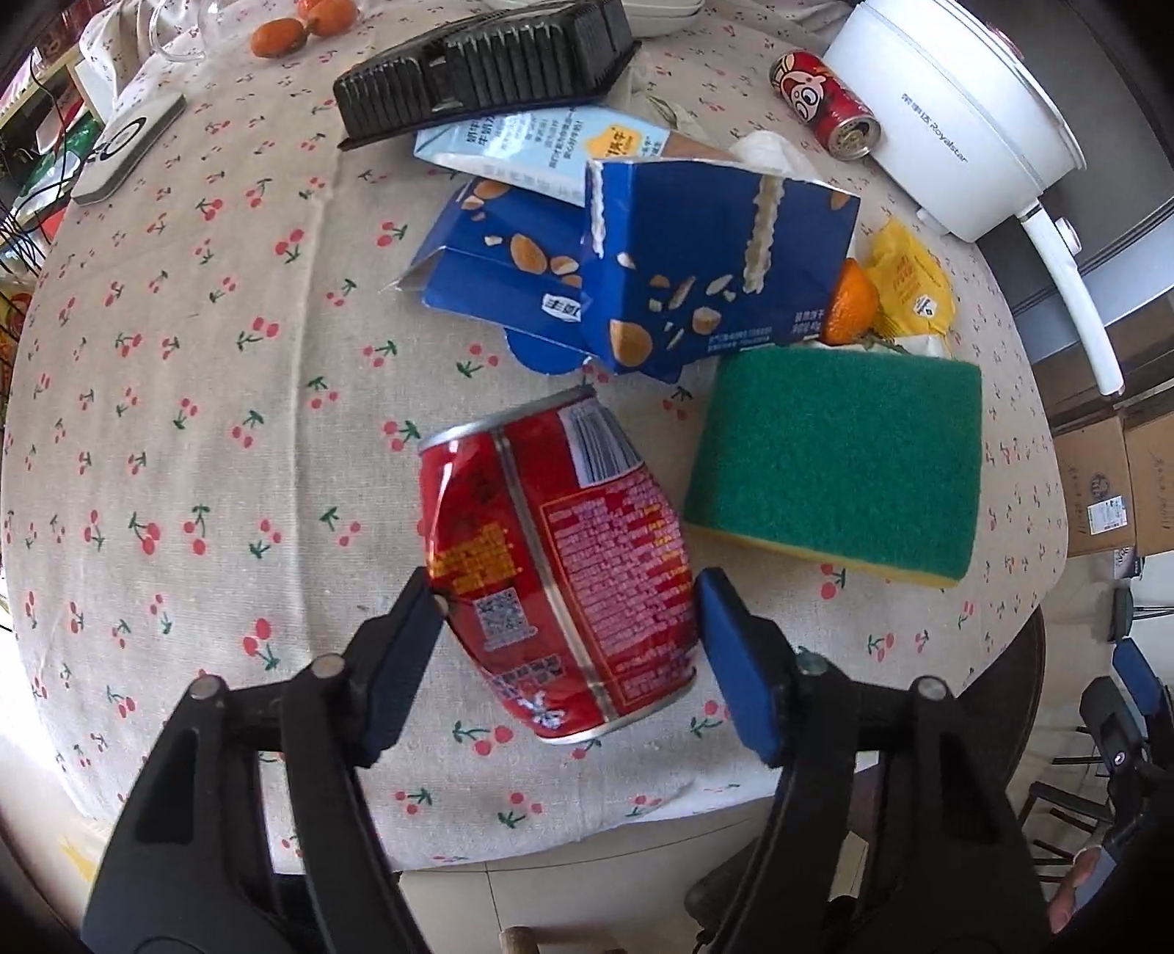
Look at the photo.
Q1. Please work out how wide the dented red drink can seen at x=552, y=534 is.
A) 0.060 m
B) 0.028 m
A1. A)

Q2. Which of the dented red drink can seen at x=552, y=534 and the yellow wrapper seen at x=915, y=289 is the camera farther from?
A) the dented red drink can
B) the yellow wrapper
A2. B)

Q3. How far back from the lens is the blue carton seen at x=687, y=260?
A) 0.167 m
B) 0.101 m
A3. B)

